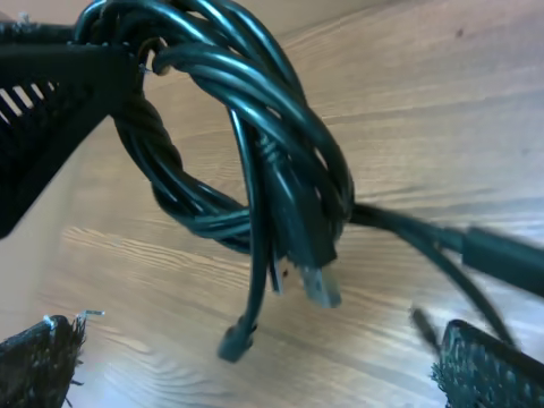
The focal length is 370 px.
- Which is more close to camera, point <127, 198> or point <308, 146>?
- Point <308, 146>
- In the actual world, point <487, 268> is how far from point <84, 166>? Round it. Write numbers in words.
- Ninety-eight centimetres
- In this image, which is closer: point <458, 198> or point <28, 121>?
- Point <28, 121>
